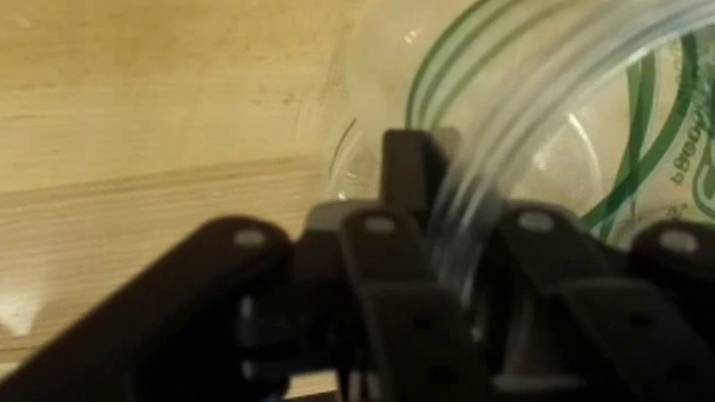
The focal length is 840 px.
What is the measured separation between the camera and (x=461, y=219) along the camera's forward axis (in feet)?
0.459

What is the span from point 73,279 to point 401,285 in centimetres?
29.1

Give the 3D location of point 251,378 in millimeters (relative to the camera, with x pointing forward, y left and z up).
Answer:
(121, 15, -26)

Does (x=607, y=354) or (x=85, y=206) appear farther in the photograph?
(x=85, y=206)

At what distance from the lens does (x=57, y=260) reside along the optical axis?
35.8cm

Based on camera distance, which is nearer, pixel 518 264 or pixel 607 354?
pixel 607 354

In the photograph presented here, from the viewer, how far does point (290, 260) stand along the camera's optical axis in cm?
12.5

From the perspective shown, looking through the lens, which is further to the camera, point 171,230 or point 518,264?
point 171,230

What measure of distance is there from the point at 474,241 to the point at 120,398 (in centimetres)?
7.0

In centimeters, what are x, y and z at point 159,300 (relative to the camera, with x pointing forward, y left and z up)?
(10.5, 2.5, -1.3)

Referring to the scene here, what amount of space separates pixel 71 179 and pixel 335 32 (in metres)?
0.129

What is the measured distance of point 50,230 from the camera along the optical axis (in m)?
0.353

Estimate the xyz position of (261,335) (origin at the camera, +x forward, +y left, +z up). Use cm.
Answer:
(11.8, 1.4, -1.9)

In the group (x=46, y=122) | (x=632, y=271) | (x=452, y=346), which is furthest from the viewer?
(x=46, y=122)

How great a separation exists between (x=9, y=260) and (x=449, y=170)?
10.52 inches

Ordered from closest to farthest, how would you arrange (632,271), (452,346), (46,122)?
(452,346) < (632,271) < (46,122)

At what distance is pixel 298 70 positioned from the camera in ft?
1.163

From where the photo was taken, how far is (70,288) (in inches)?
14.32

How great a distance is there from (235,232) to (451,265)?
0.130 ft

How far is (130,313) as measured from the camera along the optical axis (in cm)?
10.2

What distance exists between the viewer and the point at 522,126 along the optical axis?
5.55 inches

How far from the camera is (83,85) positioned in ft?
1.104

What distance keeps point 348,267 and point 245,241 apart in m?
0.016
